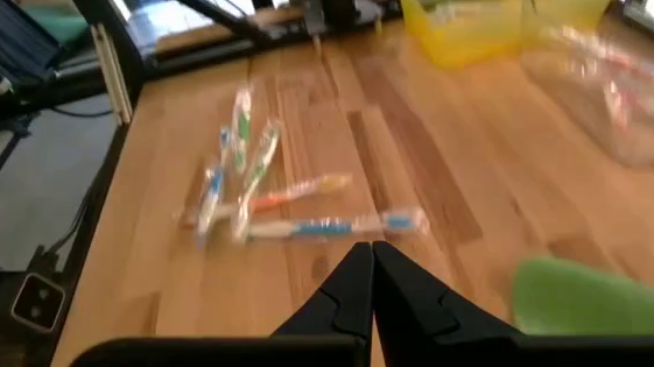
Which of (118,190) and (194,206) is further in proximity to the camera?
(118,190)

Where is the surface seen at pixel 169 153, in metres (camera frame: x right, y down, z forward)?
(-0.205, -0.040, 0.502)

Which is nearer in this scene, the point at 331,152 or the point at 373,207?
the point at 373,207

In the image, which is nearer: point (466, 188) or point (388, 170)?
point (466, 188)

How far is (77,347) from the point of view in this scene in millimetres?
333

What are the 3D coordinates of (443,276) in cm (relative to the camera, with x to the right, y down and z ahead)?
(9.8, 7.8, 31.0)

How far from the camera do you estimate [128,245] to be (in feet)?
1.328

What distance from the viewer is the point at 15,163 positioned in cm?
211.2

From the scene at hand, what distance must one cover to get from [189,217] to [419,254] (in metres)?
0.247

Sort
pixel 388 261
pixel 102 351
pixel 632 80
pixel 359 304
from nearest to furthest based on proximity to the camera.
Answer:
pixel 102 351
pixel 359 304
pixel 388 261
pixel 632 80

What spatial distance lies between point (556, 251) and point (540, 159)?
4.38 inches

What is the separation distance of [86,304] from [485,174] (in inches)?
16.11

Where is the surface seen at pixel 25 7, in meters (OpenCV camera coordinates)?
(-2.116, -1.234, 2.725)

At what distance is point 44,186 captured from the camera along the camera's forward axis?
1.916 metres

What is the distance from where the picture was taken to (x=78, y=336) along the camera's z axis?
0.340 m

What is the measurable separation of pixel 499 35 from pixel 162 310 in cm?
51.0

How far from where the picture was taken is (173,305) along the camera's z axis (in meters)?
0.342

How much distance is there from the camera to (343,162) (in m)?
0.428

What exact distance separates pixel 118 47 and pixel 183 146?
231 mm

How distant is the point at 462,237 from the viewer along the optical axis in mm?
332

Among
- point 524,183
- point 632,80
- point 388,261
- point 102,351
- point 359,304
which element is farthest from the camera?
point 632,80

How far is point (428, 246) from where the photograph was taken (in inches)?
13.09

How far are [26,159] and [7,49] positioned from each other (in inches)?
29.87
